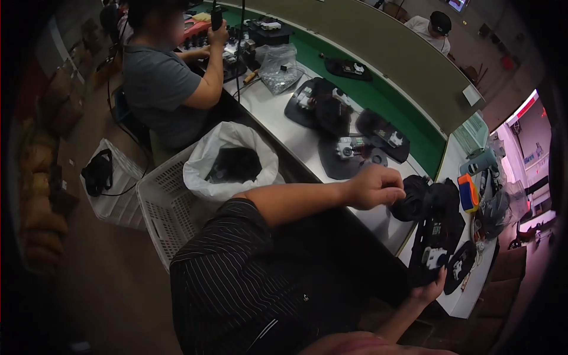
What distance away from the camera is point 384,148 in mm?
533

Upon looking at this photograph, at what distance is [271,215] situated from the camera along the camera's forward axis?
338 mm

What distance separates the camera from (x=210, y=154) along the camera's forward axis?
571 millimetres

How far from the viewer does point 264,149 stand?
0.601 meters

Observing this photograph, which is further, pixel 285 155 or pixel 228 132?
pixel 285 155

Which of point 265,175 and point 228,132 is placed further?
point 228,132

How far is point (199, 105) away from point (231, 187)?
0.309m

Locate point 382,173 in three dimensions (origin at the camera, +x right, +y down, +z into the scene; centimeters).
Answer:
(15.2, 0.6, 25.9)

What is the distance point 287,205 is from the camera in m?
0.337

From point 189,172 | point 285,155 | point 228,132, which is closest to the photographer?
point 189,172

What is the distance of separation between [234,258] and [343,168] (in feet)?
1.316

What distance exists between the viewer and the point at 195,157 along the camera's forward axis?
57.6 centimetres

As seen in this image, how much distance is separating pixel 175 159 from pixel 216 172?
0.195m

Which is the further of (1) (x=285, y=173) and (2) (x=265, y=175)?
(1) (x=285, y=173)

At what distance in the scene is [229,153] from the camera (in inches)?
26.00

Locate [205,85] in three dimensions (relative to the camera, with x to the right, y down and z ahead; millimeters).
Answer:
(-268, -278, 520)

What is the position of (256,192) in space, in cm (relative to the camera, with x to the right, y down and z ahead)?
(-5.7, 4.6, 35.7)

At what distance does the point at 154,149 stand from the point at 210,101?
0.460 metres

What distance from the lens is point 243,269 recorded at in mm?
184

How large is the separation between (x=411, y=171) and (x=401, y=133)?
139 mm

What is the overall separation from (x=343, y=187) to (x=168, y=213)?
860 mm

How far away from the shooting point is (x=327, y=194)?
31.4cm

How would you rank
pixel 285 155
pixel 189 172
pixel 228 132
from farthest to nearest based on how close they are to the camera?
pixel 285 155 → pixel 228 132 → pixel 189 172
